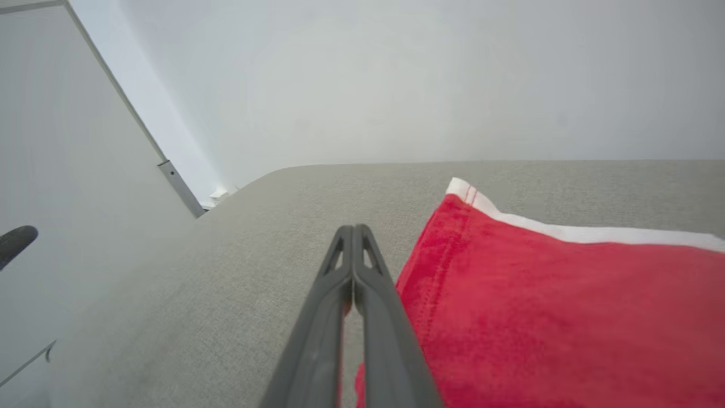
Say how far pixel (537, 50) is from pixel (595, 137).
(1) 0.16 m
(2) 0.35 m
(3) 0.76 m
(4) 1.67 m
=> (1)
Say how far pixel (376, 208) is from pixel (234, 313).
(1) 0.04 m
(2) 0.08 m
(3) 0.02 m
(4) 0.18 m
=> (4)
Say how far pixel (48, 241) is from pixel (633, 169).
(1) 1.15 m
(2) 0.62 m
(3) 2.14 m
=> (1)
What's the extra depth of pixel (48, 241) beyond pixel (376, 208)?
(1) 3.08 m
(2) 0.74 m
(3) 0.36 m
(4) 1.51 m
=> (3)
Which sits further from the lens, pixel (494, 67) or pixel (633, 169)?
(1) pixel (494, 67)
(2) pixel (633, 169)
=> (1)
